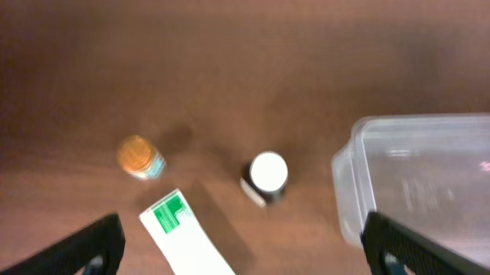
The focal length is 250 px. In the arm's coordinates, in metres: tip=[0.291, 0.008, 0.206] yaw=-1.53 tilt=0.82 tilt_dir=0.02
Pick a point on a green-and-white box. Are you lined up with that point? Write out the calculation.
Green-and-white box: pixel (194, 258)
Spot straight below the gripper: (241, 231)
Gap right in the picture ≈ -0.048 m
Gap up in the picture ≈ -0.028 m
Picture right, in the arm's axes = (cos(yaw), sin(yaw)) = (cos(-1.53), sin(-1.53)) = (0.041, -0.999)
Picture up, in the arm's axes = (-sin(yaw), cos(yaw)) = (0.999, 0.041)
Move = gap right × picture right + gap up × picture up = -0.048 × (0.041, -0.999) + (-0.028) × (0.999, 0.041) = (-0.030, 0.047) m
Goal = tip + move = (0.291, 0.008) + (-0.030, 0.047) = (0.261, 0.055) m
Length of the move = √((-0.030)² + 0.047²) = 0.056 m
Lined up (within 0.02 m)? 0.056 ≥ 0.02, so no
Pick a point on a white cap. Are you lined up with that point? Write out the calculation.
White cap: pixel (268, 167)
Spot straight below the gripper: (241, 231)
Gap right in the picture ≈ 0.022 m
Gap up in the picture ≈ 0.050 m
Picture right, in the arm's axes = (cos(yaw), sin(yaw)) = (cos(-1.53), sin(-1.53)) = (0.041, -0.999)
Picture up, in the arm's axes = (-sin(yaw), cos(yaw)) = (0.999, 0.041)
Move = gap right × picture right + gap up × picture up = 0.022 × (0.041, -0.999) + 0.050 × (0.999, 0.041) = (0.051, -0.020) m
Goal = tip + move = (0.291, 0.008) + (0.051, -0.020) = (0.342, -0.012) m
Length of the move = √(0.051² + (-0.020)²) = 0.055 m
Lined up (within 0.02 m)? 0.055 ≥ 0.02, so no
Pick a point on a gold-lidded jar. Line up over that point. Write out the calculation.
Gold-lidded jar: pixel (140, 159)
Spot straight below the gripper: (241, 231)
Gap right in the picture ≈ -0.112 m
Gap up in the picture ≈ 0.073 m
Picture right, in the arm's axes = (cos(yaw), sin(yaw)) = (cos(-1.53), sin(-1.53)) = (0.041, -0.999)
Picture up, in the arm's axes = (-sin(yaw), cos(yaw)) = (0.999, 0.041)
Move = gap right × picture right + gap up × picture up = -0.112 × (0.041, -0.999) + 0.073 × (0.999, 0.041) = (0.068, 0.115) m
Goal = tip + move = (0.291, 0.008) + (0.068, 0.115) = (0.359, 0.123) m
Length of the move = √(0.068² + 0.115²) = 0.134 m
Lined up before the move (within 0.02 m)? 0.134 ≥ 0.02, so no
